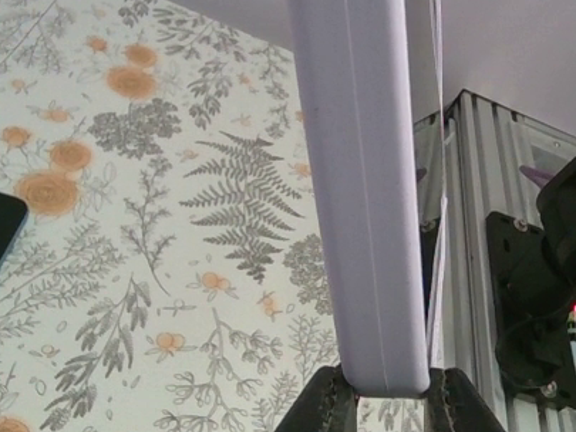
Is the spot at column 499, row 71 less than 0.4 metres out from the lens? Reply YES or NO. NO
Is the spot at column 117, row 223 less than 0.25 metres out from the lens? Reply YES or NO. NO
Is the spot at column 313, row 212 less than 0.41 metres out from the lens? Reply YES or NO. NO
Is the spot at column 352, row 87 less than 0.051 metres out from the lens? Reply YES or NO. NO
Is the spot at column 243, row 151 less than 1 metre out from the lens? Reply YES or NO. YES
